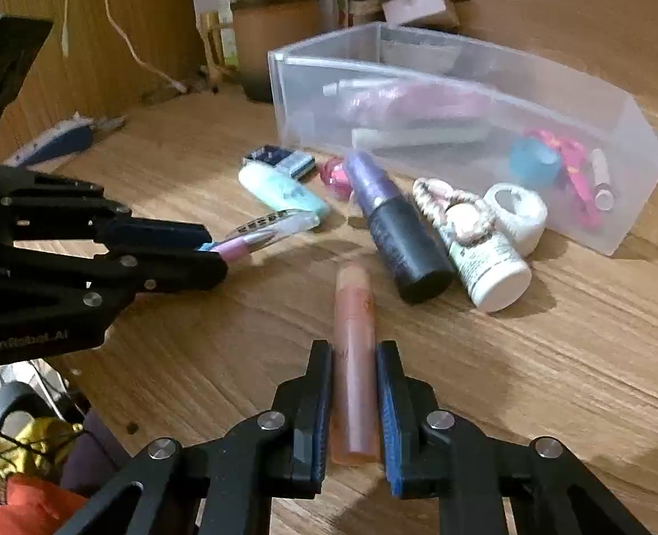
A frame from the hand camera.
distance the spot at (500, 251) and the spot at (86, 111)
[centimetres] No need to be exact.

My estimate is 49 cm.

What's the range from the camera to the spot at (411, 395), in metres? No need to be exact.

Close to 0.09 m.

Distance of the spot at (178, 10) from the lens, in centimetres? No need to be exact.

I'd estimate 38 cm.

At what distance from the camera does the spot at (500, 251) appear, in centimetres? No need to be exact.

14 cm from the camera.

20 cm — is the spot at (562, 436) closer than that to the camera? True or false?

True.

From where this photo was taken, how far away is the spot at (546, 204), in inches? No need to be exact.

Estimated at 7 in.

